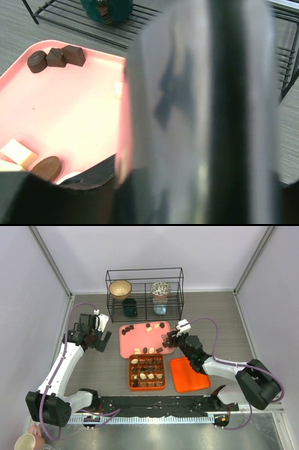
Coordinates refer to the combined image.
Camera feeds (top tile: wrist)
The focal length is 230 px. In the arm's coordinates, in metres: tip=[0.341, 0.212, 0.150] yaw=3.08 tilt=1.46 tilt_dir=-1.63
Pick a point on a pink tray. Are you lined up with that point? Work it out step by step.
Pink tray: pixel (73, 103)
Going straight down, the gripper lands at: (177, 195)
Error right in the image ≈ -0.143 m
Error up in the image ≈ 0.117 m
Image right, in the arm's axes = (cos(yaw), sin(yaw)) = (cos(3.08), sin(3.08)) = (-0.998, 0.062)
Image up, in the arm's axes = (-sin(yaw), cos(yaw)) = (-0.062, -0.998)
Move = error right × image right + error up × image up = -0.143 × (-0.998, 0.062) + 0.117 × (-0.062, -0.998) = (0.135, -0.126) m
New position = tip + move = (0.341, 0.212) + (0.135, -0.126) = (0.476, 0.086) m
Distance to move = √(0.135² + (-0.126)²) = 0.185 m
Lined up (within 0.02 m)? 0.185 ≥ 0.02, so no
